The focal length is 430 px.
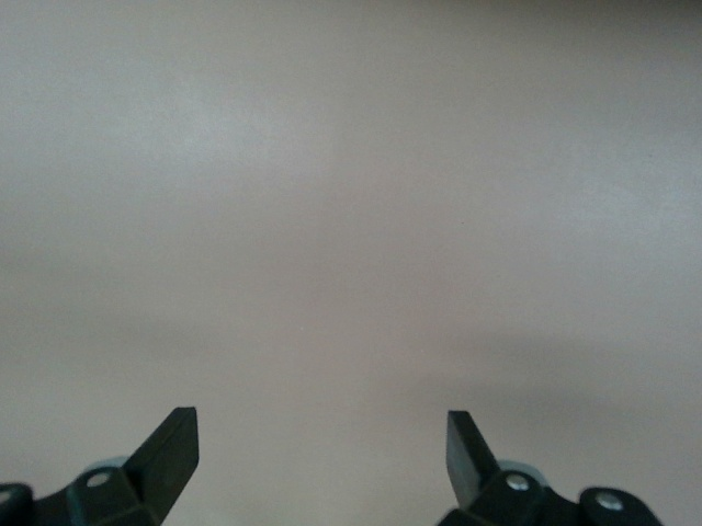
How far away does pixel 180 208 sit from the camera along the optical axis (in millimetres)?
545

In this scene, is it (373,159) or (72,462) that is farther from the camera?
(72,462)

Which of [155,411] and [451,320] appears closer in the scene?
[451,320]

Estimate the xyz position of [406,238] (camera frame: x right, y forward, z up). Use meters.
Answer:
(0.066, 0.536, 0.033)

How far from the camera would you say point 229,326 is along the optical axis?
1.840 ft

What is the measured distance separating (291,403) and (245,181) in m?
0.299

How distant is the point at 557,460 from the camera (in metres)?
0.557

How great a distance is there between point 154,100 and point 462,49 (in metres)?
0.386

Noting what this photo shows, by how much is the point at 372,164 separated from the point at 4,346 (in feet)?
1.839

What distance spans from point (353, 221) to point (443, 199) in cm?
11.5

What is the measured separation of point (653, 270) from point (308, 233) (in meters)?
0.432

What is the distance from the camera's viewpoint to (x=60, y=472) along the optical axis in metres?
0.599

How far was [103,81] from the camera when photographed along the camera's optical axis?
53.2 cm

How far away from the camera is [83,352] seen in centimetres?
57.6

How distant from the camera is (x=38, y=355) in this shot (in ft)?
1.902

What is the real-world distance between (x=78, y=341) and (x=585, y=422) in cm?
68.6

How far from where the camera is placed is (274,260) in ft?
1.796

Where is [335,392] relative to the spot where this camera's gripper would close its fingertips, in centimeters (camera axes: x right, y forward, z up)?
(-1.4, 40.1, -11.1)

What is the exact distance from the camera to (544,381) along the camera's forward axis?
1.793ft

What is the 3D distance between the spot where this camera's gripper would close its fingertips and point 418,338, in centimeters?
40.0

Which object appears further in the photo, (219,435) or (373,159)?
(219,435)

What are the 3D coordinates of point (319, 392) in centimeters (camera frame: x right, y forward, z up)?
(-4.5, 56.5, -17.1)

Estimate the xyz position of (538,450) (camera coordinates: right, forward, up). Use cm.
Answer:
(24.4, 55.7, -24.7)

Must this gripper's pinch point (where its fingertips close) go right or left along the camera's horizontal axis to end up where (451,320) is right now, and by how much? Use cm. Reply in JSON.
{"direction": "right", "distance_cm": 13.6}

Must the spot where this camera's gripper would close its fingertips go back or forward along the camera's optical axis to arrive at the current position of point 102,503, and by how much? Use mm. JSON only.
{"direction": "back", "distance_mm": 65}
